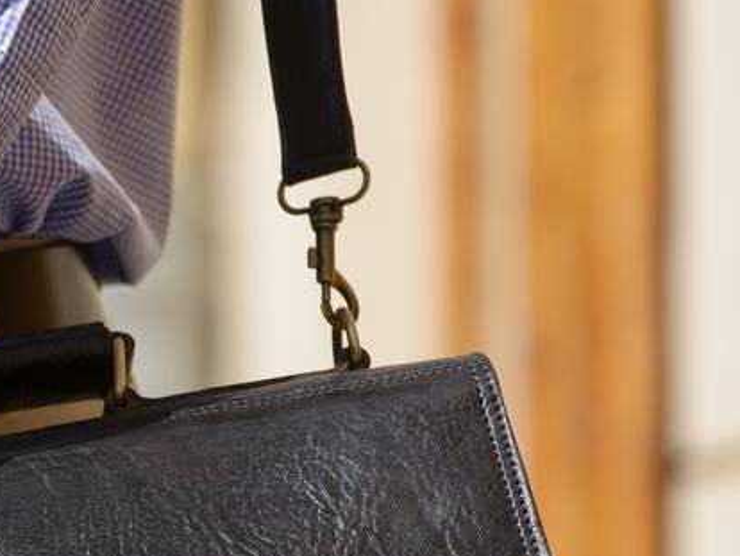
depth from camera for the metal swivel clip on strap at pixel (329, 272)
1) 6 ft 2) 11 ft
1)
Check: the point at (331, 417) nearer than 3.4 ft to camera?
1) Yes 2) No
2)
Say the depth of the point at (353, 471).
1) 19 ft 2) 5 ft 3) 10 ft 4) 3 ft
2)
please estimate depth for the point at (292, 417)
1) 5 ft 2) 8 ft
1)
